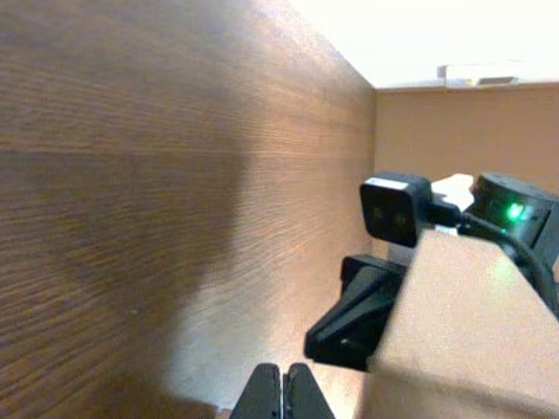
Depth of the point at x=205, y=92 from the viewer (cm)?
27 cm
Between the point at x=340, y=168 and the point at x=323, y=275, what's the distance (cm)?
15 cm
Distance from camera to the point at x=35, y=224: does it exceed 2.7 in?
yep
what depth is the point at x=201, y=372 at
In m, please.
0.28 m
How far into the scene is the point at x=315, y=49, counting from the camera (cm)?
48 cm
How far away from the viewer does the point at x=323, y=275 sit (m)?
0.55 m
